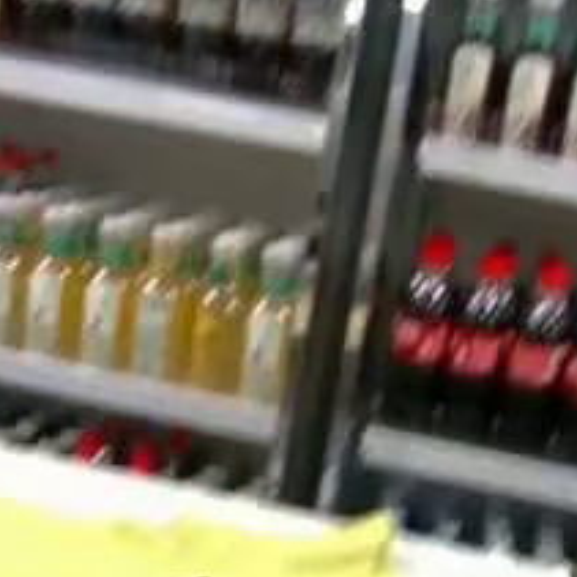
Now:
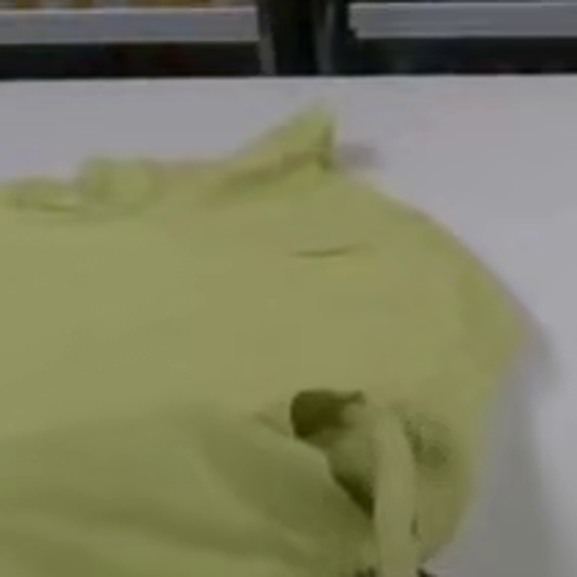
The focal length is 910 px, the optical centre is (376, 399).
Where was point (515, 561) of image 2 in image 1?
out of view
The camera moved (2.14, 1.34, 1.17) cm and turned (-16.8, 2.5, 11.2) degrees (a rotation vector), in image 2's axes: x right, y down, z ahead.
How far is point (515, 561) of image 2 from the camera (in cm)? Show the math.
In image 1: out of view, so can't triangulate
Depth ≈ 26.5 cm
